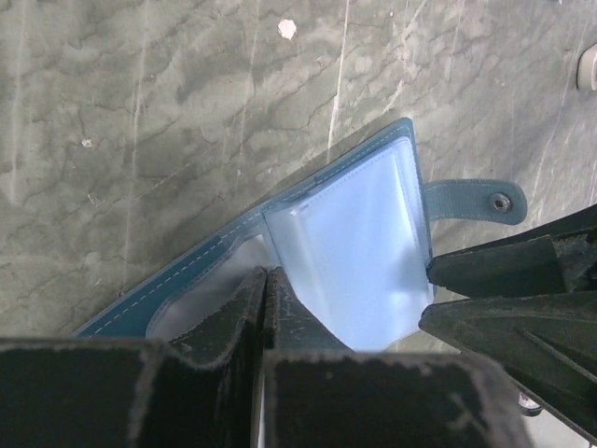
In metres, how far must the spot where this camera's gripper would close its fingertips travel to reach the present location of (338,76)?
0.080

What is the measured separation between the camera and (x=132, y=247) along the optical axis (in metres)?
0.119

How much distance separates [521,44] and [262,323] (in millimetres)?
239

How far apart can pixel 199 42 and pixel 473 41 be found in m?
0.155

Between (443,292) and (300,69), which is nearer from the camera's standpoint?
(300,69)

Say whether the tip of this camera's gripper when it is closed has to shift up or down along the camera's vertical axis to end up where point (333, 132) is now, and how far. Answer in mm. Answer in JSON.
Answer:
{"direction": "up", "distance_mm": 55}

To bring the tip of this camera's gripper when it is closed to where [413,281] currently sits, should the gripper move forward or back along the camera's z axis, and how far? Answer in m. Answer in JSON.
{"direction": "forward", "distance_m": 0.044}

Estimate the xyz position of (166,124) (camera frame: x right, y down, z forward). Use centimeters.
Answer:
(-3.9, -2.9, 11.8)

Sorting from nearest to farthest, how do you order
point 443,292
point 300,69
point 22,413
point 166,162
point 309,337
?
point 22,413 < point 309,337 < point 166,162 < point 300,69 < point 443,292

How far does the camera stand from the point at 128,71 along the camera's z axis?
10.8 cm

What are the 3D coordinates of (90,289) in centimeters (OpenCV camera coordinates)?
(-6.1, 1.9, 11.4)

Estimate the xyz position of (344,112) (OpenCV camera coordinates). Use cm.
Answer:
(1.8, -4.5, 16.2)

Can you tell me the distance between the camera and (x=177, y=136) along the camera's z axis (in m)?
0.121

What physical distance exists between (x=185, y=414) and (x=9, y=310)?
8.8cm

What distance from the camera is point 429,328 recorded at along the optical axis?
0.170 metres

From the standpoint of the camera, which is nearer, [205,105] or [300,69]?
[205,105]

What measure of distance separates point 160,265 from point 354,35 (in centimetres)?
11.2

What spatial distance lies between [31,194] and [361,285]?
0.124 m

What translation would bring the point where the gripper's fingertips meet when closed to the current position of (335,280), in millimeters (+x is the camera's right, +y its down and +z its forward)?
(26, 4, 14)

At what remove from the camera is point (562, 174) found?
1.088 feet

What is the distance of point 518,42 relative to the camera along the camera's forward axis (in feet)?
0.782

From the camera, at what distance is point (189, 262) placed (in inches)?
5.14

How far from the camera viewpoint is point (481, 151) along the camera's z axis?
24.0 centimetres

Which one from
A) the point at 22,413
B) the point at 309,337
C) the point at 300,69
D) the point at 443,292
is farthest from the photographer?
the point at 443,292

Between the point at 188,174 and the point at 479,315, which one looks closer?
the point at 188,174

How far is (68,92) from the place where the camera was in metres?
0.100

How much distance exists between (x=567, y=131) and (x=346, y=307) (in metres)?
0.262
